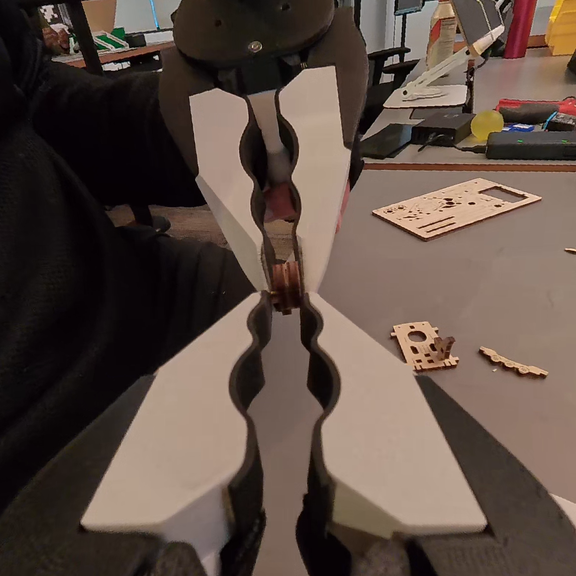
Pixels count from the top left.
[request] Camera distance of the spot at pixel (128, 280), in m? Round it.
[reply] Estimated at 0.27 m.
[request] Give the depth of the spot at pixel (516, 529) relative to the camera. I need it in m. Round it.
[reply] The spot at pixel (516, 529) sits about 0.06 m away.
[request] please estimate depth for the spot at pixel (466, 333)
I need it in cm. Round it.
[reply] I'd say 29 cm.
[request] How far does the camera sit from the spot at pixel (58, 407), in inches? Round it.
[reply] About 7 in from the camera.
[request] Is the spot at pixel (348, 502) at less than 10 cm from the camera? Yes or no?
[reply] Yes.
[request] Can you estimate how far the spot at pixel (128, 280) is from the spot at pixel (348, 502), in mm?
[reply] Just about 242 mm.
